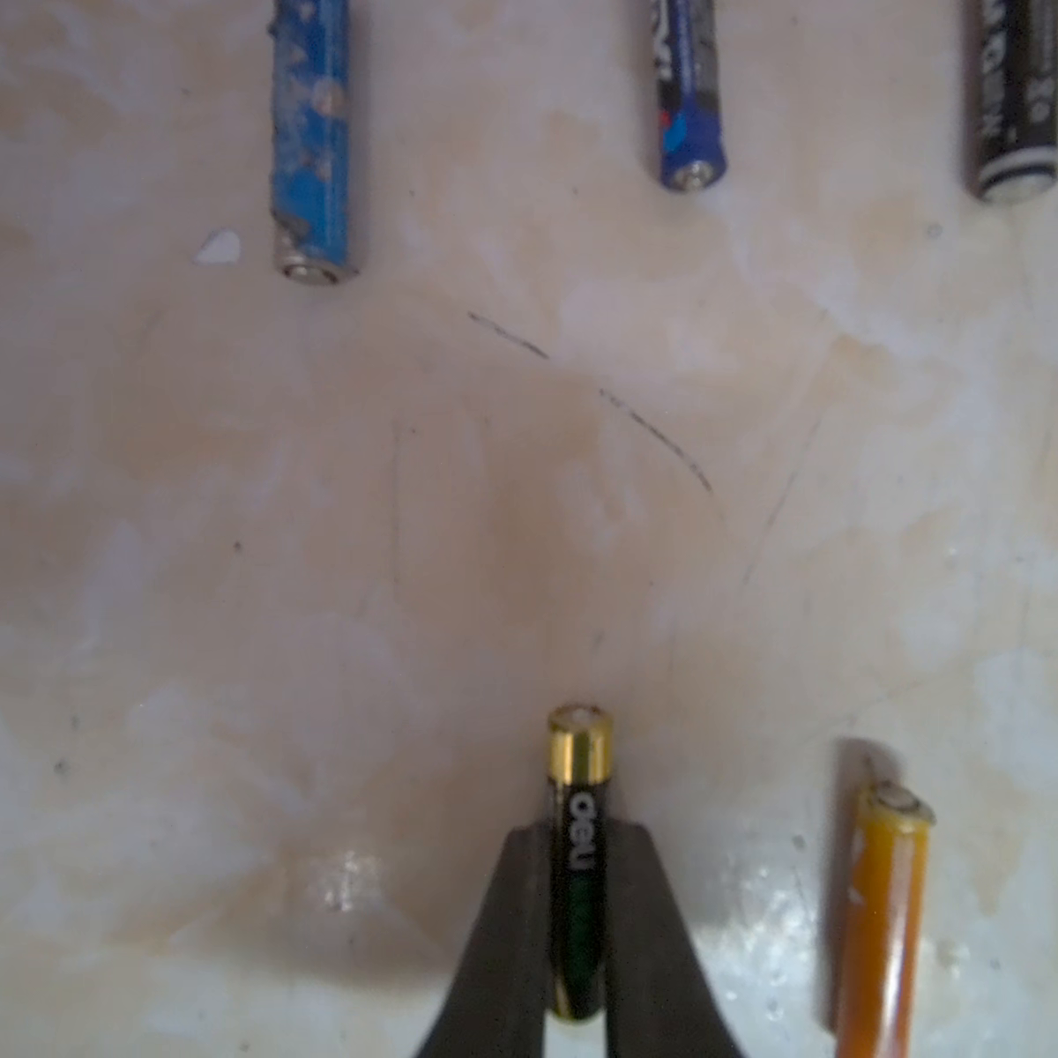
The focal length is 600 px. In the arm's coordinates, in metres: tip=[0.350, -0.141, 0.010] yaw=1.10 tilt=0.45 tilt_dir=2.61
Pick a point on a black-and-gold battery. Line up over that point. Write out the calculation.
Black-and-gold battery: pixel (579, 762)
Where the gripper would land: (573, 858)
Gap right in the image ~ 0.001 m
Gap up in the image ~ 0.016 m
Image right, in the arm's axes = (cos(yaw), sin(yaw)) = (cos(1.10), sin(1.10)) = (0.454, 0.891)
Image up, in the arm's axes = (-sin(yaw), cos(yaw)) = (-0.891, 0.454)
Move = gap right * image right + gap up * image up = 0.001 * (0.454, 0.891) + 0.016 * (-0.891, 0.454) = (-0.014, 0.008) m
Target = tip + move = (0.350, -0.141) + (-0.014, 0.008) = (0.336, -0.133) m
Distance to move = sqrt((-0.014)**2 + 0.008**2) = 0.016 m
Lined up to begin with (within 0.02 m)? 0.016 < 0.02, so yes
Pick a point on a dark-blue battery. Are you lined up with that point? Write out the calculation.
Dark-blue battery: pixel (689, 111)
Where the gripper would land: (573, 858)
Gap right in the image ~ 0.018 m
Gap up in the image ~ 0.107 m
Image right, in the arm's axes = (cos(yaw), sin(yaw)) = (cos(1.10), sin(1.10)) = (0.454, 0.891)
Image up, in the arm's axes = (-sin(yaw), cos(yaw)) = (-0.891, 0.454)
Move = gap right * image right + gap up * image up = 0.018 * (0.454, 0.891) + 0.107 * (-0.891, 0.454) = (-0.087, 0.065) m
Target = tip + move = (0.350, -0.141) + (-0.087, 0.065) = (0.263, -0.076) m
Distance to move = sqrt((-0.087)**2 + 0.065**2) = 0.109 m
Lined up (within 0.02 m)? 0.109 >= 0.02, so no
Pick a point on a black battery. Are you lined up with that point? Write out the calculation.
Black battery: pixel (1015, 92)
Where the gripper would land: (573, 858)
Gap right in the image ~ 0.066 m
Gap up in the image ~ 0.110 m
Image right, in the arm's axes = (cos(yaw), sin(yaw)) = (cos(1.10), sin(1.10)) = (0.454, 0.891)
Image up, in the arm's axes = (-sin(yaw), cos(yaw)) = (-0.891, 0.454)
Move = gap right * image right + gap up * image up = 0.066 * (0.454, 0.891) + 0.110 * (-0.891, 0.454) = (-0.068, 0.109) m
Target = tip + move = (0.350, -0.141) + (-0.068, 0.109) = (0.282, -0.032) m
Distance to move = sqrt((-0.068)**2 + 0.109**2) = 0.128 m
Lined up (within 0.02 m)? 0.128 >= 0.02, so no
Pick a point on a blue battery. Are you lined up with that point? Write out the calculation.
Blue battery: pixel (315, 138)
Where the gripper would land: (573, 858)
Gap right in the image ~ -0.038 m
Gap up in the image ~ 0.103 m
Image right, in the arm's axes = (cos(yaw), sin(yaw)) = (cos(1.10), sin(1.10)) = (0.454, 0.891)
Image up, in the arm's axes = (-sin(yaw), cos(yaw)) = (-0.891, 0.454)
Move = gap right * image right + gap up * image up = -0.038 * (0.454, 0.891) + 0.103 * (-0.891, 0.454) = (-0.109, 0.013) m
Target = tip + move = (0.350, -0.141) + (-0.109, 0.013) = (0.241, -0.128) m
Distance to move = sqrt((-0.109)**2 + 0.013**2) = 0.110 m
Lined up (within 0.02 m)? 0.110 >= 0.02, so no
